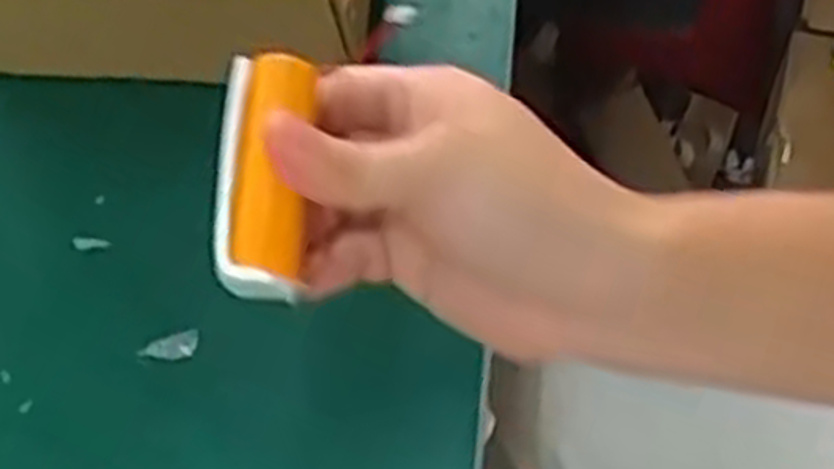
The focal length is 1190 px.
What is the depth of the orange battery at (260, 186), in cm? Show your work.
Endpoints: (274, 52), (257, 296)
True span ≈ 7.3 cm
Span in pixels = √((274 - 257)² + (296 - 52)²) = 245 px
Distance from the camera = focal length · true span / span in pixels = 1190 · 7.3 / 245 = 35.5 cm
